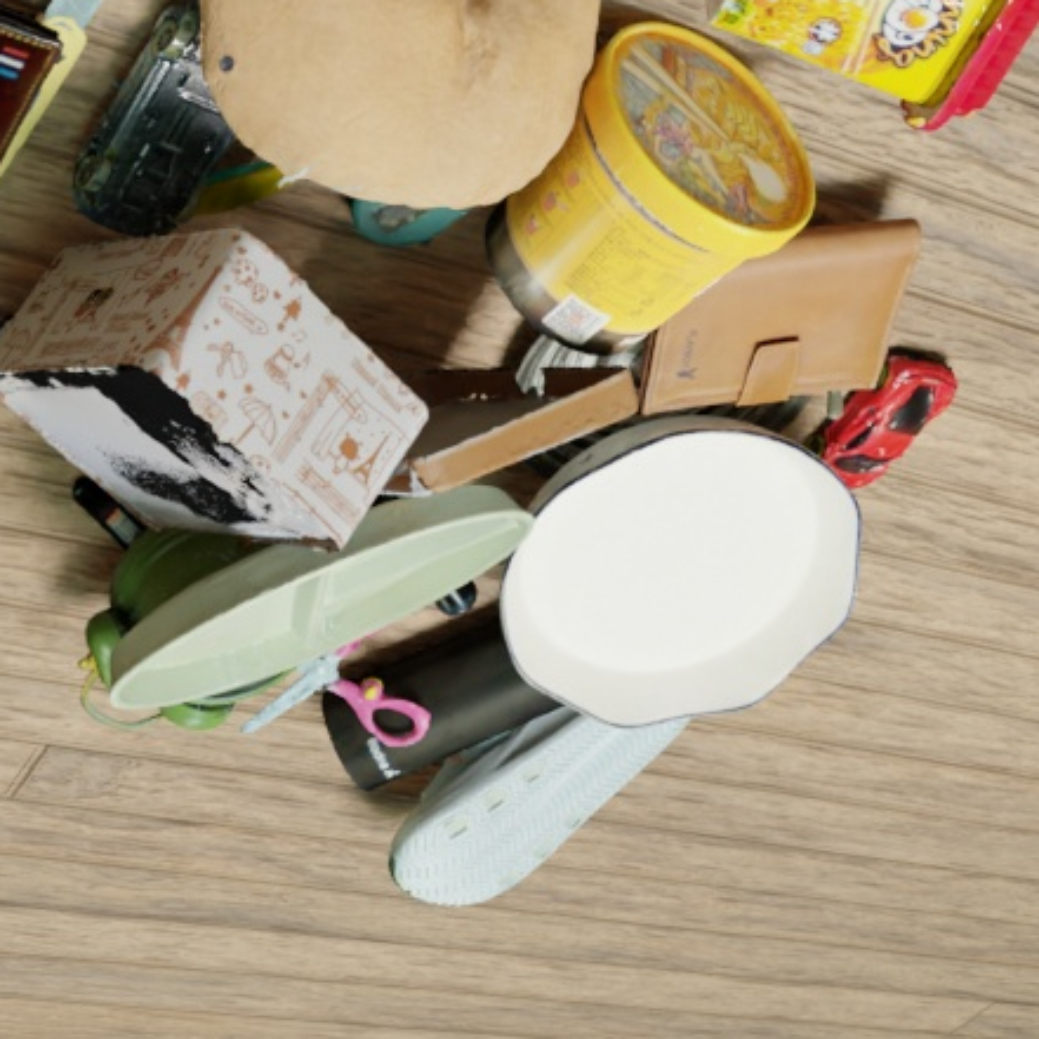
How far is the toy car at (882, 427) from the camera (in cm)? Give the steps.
Endpoints: (829, 468), (941, 357)
Actual size: about 9.0 cm
Apparent size = sqrt((941 - 829)^2 + (468 - 357)^2) = 158 px
Focal length: about 2160 px
Distance from the camera = focal length * actual size / apparent size = 2160 * 9.0 / 158 = 123.0 cm
